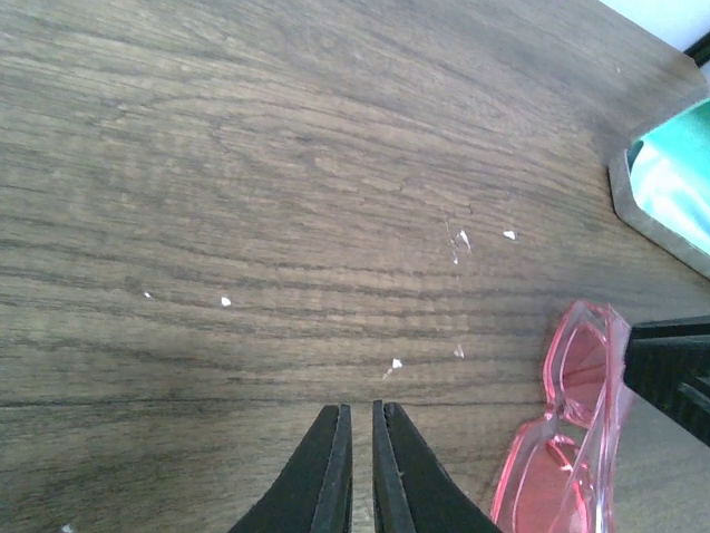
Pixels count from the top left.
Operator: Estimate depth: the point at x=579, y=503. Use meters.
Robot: 0.179 m.
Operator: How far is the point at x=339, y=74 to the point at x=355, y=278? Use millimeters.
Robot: 124 mm.
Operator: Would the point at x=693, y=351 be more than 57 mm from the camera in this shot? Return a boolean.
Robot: True
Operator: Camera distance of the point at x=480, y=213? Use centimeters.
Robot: 24.0 cm.
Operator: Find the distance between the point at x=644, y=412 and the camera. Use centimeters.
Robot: 22.9 cm.
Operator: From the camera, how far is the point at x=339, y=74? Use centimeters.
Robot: 23.8 cm.
